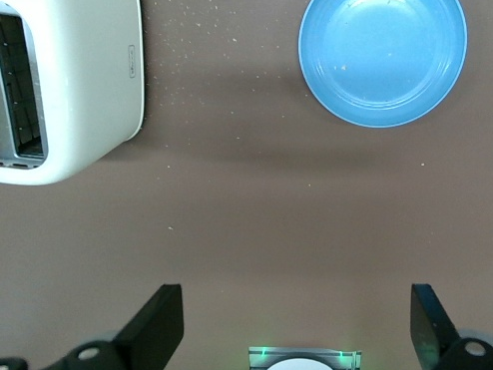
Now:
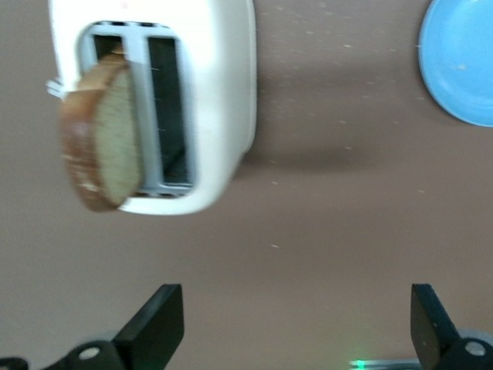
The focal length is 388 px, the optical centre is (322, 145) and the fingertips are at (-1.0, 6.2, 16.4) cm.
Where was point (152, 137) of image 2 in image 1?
[5, 109]
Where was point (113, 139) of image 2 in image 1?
out of view
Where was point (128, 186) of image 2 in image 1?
out of view
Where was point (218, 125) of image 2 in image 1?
[66, 102]
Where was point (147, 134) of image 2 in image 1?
out of view
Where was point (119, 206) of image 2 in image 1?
out of view
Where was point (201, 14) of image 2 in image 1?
out of view
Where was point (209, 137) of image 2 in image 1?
[56, 112]
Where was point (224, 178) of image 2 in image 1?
[78, 153]
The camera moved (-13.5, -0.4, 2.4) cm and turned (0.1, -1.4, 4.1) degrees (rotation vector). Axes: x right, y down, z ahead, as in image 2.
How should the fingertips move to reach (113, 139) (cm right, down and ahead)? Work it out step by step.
In image 1: out of view, so can't triangulate
Estimated depth: about 27.8 cm
Right of the camera = (x - centre x) * depth / focal length = (113 - 322) * 27.8 / 388 = -15.0 cm
Down from the camera = (y - centre y) * depth / focal length = (139 - 145) * 27.8 / 388 = -0.4 cm
From the fingertips = (right, down, depth) - fingertips = (-15.0, -0.4, 27.8) - (-1.0, 6.2, 16.4) = (-14.0, -6.6, 11.4) cm
Would the fingertips close on that exact spot? no
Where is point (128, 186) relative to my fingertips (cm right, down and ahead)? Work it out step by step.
In image 1: out of view, so can't triangulate
Estimated depth: about 30.5 cm
Right of the camera: about -15.4 cm
Down from the camera: about 3.3 cm
From the fingertips = (right, down, depth) - fingertips = (-15.4, 3.3, 30.5) - (-1.0, 6.2, 16.4) = (-14.4, -2.9, 14.1) cm
Would the fingertips close on that exact spot? no
